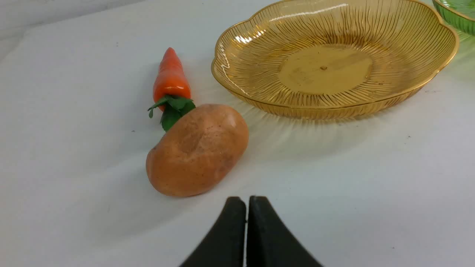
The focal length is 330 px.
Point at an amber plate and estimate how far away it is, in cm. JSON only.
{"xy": [322, 59], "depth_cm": 40.6}
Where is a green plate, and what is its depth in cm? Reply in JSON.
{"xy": [452, 12], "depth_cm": 36.6}
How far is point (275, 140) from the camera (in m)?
0.32
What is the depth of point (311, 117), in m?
0.30
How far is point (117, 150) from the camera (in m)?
0.35
